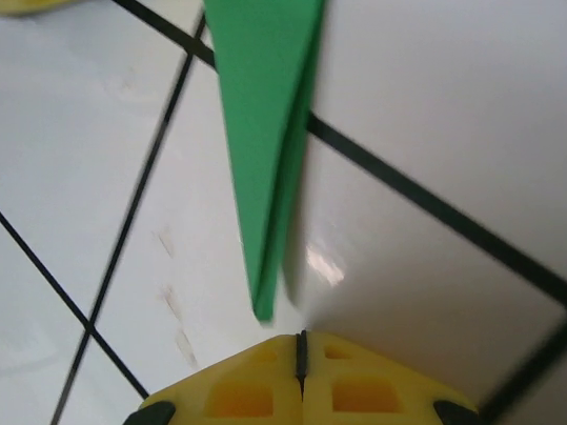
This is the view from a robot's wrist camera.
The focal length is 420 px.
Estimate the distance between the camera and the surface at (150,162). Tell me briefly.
Estimated at 11.7 centimeters.

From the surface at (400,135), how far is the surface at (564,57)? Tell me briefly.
About 2.9 centimeters, straight-line.

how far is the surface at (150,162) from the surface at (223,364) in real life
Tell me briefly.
It comes to 6.4 centimeters.

